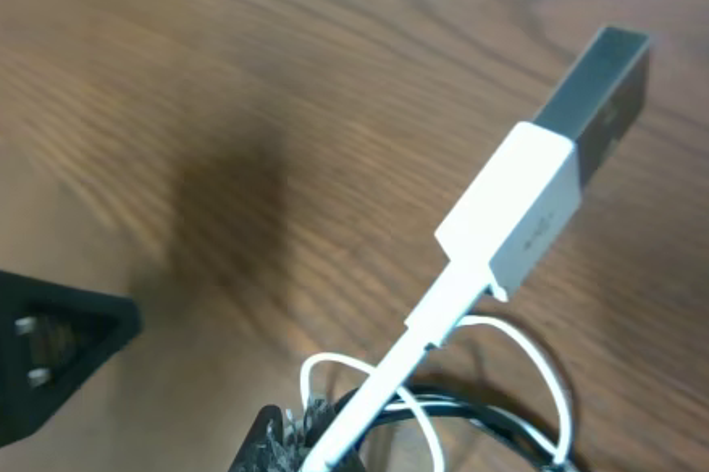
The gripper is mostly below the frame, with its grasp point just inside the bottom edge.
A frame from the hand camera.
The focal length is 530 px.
need to line the fingers up with the wood grain seen at (243, 126), which way, left or right?
left
How far must the end effector move forward until its tips are level with the wood grain seen at (243, 126)? In centimeters, please.
28.5 cm
